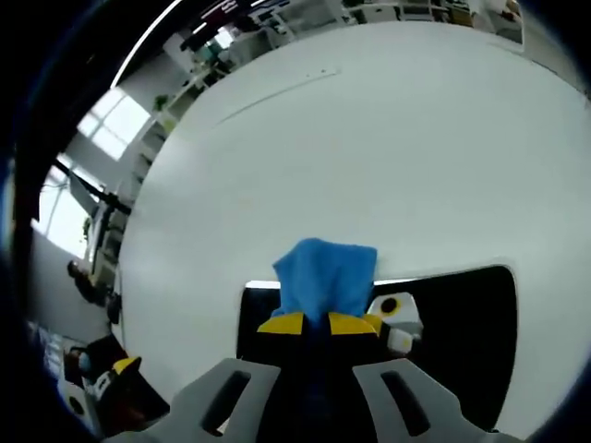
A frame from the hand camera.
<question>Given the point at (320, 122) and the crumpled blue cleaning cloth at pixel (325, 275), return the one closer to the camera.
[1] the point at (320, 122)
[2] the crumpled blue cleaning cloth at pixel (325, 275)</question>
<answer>2</answer>
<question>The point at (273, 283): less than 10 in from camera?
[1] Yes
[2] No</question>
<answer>1</answer>
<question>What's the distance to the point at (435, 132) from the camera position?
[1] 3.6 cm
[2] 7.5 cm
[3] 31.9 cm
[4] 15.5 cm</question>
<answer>4</answer>
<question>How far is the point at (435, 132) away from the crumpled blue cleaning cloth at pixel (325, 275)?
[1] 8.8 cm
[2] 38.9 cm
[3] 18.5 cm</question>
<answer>3</answer>
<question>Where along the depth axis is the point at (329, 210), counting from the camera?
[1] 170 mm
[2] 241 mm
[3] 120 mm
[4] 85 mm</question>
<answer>1</answer>
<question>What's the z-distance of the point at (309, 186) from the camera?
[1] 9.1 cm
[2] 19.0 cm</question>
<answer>2</answer>
